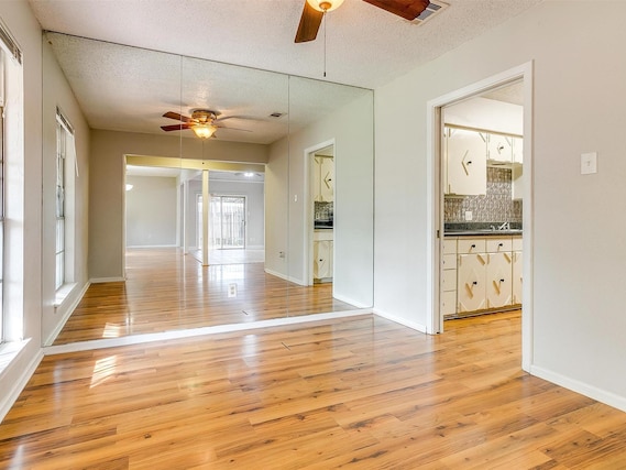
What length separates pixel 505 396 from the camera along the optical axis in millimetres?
2137

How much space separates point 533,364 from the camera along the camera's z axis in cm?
247

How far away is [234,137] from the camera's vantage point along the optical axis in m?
4.02

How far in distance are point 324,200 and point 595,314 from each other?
2.82 metres

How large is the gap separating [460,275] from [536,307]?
1.33 metres

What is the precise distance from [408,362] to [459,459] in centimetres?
108

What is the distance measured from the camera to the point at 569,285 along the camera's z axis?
2.26m

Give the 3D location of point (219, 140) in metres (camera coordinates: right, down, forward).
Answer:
(-1.00, -1.01, 3.83)

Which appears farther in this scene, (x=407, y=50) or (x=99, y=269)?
(x=99, y=269)

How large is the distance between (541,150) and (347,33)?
1595 mm

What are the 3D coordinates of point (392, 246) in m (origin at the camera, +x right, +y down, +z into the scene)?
(0.81, 0.11, 3.76)

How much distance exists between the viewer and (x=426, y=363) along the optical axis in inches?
103

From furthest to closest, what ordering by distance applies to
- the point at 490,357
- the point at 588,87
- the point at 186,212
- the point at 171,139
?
the point at 186,212, the point at 171,139, the point at 490,357, the point at 588,87

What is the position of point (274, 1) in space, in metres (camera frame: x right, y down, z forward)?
(-0.25, -1.49, 2.31)

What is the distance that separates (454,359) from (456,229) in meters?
2.25

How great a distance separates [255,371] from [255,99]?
2.70m

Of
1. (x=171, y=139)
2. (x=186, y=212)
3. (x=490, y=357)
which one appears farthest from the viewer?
(x=186, y=212)

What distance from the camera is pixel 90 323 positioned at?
330 centimetres

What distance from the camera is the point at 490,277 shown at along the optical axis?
13.0ft

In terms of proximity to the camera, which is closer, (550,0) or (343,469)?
(343,469)

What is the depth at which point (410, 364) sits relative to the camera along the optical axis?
2591 mm

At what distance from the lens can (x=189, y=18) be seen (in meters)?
2.49

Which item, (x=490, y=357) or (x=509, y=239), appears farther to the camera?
(x=509, y=239)
